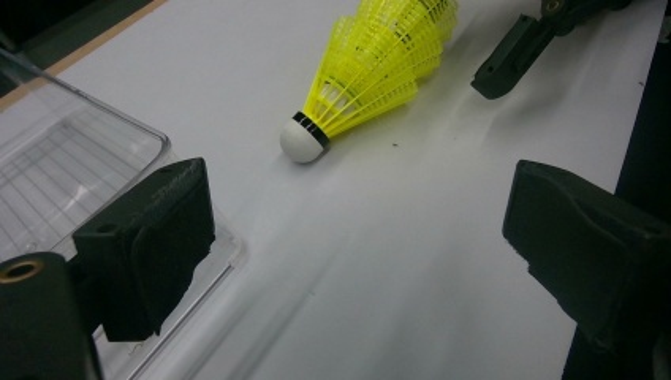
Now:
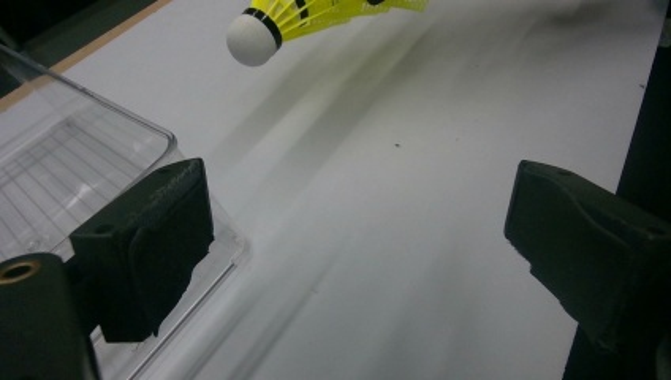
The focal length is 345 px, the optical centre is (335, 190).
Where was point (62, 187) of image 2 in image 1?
[59, 189]
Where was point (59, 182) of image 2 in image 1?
[56, 184]
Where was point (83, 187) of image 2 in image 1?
[79, 189]
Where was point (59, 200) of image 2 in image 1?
[56, 202]
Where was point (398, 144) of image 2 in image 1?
[395, 144]
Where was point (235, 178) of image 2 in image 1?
[232, 178]
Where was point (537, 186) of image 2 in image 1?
on the gripper
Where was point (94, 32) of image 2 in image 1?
[92, 32]
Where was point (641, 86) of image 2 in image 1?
[640, 83]
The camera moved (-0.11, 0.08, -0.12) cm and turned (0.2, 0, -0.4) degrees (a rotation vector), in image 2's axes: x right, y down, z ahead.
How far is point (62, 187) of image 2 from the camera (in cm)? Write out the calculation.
In image 1: (59, 189)
Lens distortion: small
Without the rotation = (59, 189) rotated by (-0.2, 0, 0.4) degrees = (59, 188)
Disparity in x = 59 - 62 = -3 px, too small to triangulate
Depth by eye: about 25.0 cm
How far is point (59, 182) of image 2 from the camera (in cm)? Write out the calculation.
In image 1: (56, 184)
Lens distortion: small
Without the rotation = (56, 184) rotated by (-0.2, 0, 0.4) degrees = (56, 183)
Disparity in x = 56 - 59 = -3 px, too small to triangulate
Depth by eye: about 25.5 cm
